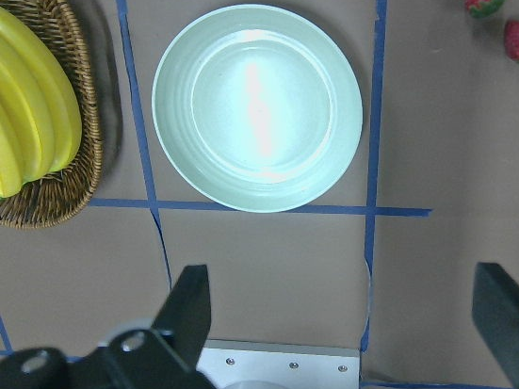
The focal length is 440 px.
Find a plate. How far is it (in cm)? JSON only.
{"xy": [258, 104], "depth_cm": 42.0}
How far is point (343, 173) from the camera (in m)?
0.448
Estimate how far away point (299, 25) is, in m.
0.376
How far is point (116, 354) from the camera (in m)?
0.094
